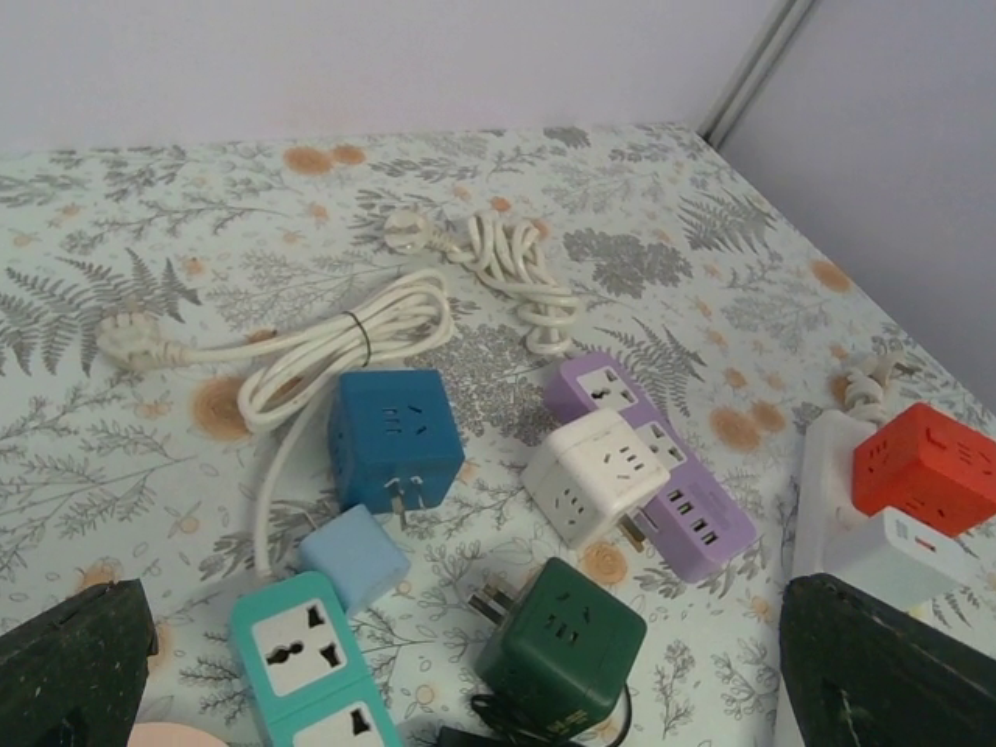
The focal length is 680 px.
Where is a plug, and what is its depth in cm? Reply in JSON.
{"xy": [593, 473], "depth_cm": 37.2}
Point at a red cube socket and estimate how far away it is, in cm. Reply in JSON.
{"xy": [928, 466], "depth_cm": 40.5}
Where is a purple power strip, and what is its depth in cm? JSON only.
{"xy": [699, 529], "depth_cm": 40.9}
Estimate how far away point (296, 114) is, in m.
0.574
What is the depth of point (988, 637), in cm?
44.8
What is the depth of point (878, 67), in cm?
68.7
